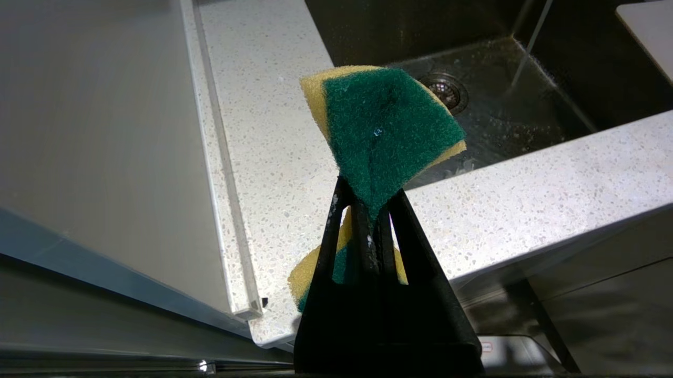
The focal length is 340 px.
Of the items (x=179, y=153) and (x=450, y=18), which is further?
(x=450, y=18)

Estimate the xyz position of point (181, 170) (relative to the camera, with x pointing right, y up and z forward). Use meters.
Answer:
(-0.138, 0.020, 0.304)

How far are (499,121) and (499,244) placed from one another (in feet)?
1.454

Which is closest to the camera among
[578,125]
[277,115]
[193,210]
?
[193,210]

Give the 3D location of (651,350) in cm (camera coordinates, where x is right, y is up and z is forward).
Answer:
(62.8, -31.3, 67.8)

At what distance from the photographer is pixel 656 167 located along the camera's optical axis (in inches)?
13.99

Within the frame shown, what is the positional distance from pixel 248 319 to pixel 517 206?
0.916 feet

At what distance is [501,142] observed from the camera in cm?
65.6

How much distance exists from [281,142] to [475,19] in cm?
57.1

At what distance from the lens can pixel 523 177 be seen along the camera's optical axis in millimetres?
354

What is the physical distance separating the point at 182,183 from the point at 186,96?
5.44 inches

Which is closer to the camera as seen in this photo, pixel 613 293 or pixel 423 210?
pixel 423 210

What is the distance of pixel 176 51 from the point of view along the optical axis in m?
0.409

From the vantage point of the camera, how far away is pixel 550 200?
1.121 feet

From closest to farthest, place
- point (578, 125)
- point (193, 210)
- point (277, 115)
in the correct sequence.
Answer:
1. point (193, 210)
2. point (277, 115)
3. point (578, 125)

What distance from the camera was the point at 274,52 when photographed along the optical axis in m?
0.463

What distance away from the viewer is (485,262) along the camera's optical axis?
12.41 inches

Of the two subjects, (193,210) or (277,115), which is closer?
(193,210)

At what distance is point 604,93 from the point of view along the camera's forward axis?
0.626 metres

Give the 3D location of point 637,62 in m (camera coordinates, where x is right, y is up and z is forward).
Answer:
(0.502, 0.219, 0.565)

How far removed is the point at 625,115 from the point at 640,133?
11.55 inches

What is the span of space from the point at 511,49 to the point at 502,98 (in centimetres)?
15.1

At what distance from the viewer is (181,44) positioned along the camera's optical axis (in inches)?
17.12
